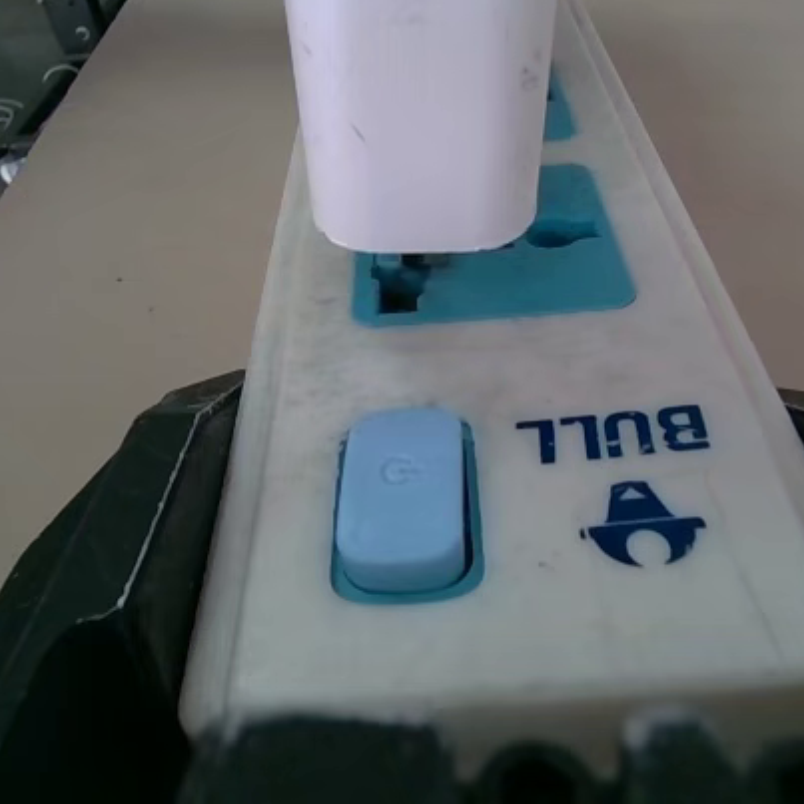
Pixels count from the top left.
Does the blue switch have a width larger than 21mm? nope
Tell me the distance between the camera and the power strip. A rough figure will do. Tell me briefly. Looks like 75mm.
